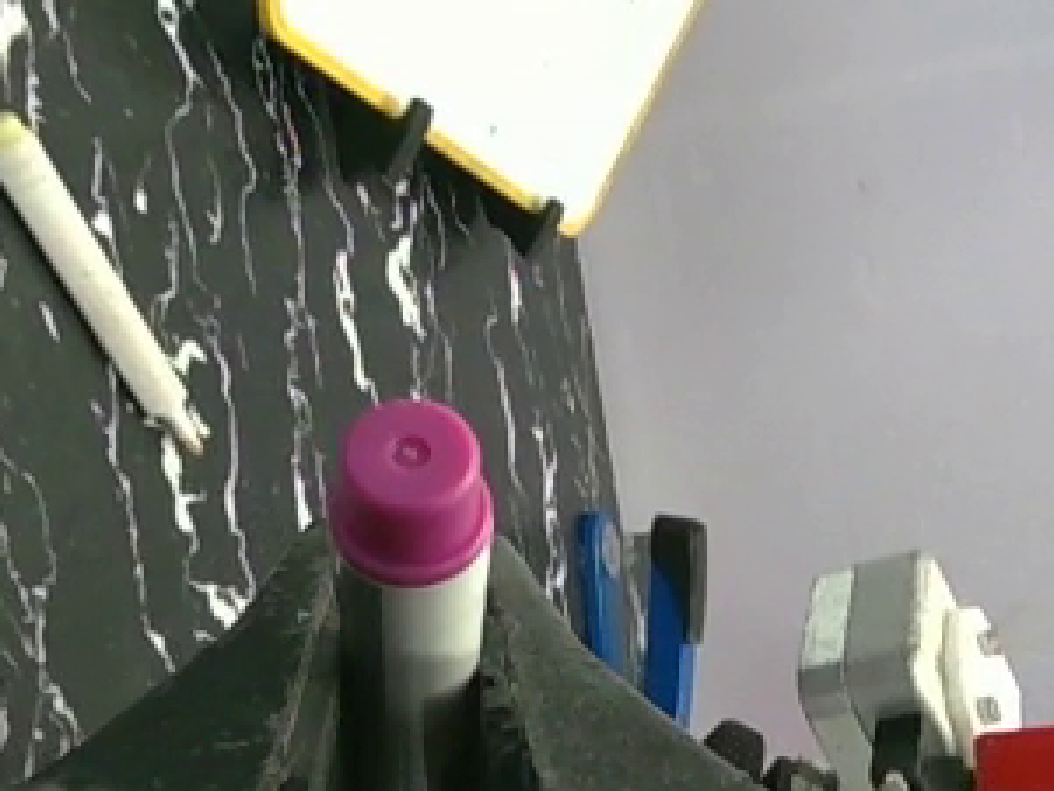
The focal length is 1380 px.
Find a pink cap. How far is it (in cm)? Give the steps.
Location: (411, 502)
Edges: (411, 404), (411, 586)
Size in pixels = 586 - 404 = 182 px
Physical size ≈ 1.4 cm
Depth = focal length * physical size / size in pixels = 1380 * 1.4 / 182 = 10.6 cm
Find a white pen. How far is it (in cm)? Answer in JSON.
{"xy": [15, 152], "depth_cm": 33.9}
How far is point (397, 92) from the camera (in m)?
0.499
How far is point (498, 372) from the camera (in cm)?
64.0
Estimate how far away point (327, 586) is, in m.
0.122
